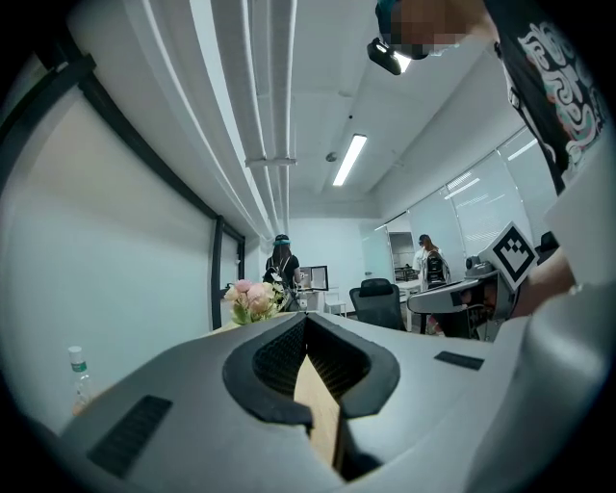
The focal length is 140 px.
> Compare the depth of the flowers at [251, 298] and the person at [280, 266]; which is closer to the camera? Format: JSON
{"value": "flowers"}
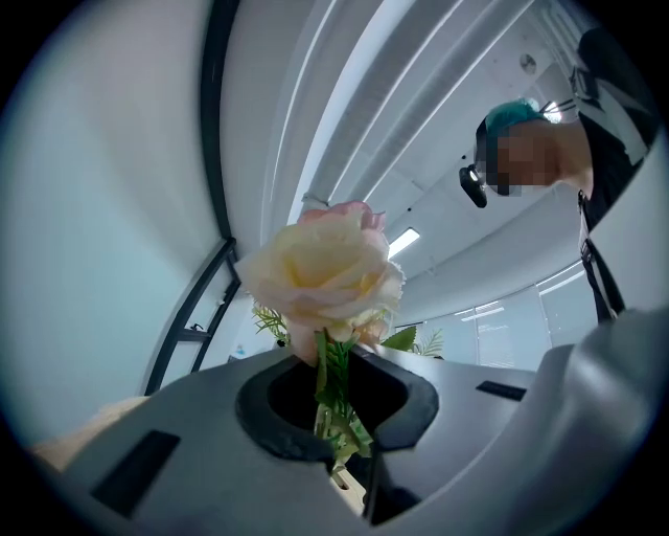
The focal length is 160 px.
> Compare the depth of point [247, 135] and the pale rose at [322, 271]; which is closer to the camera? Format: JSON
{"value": "pale rose at [322, 271]"}
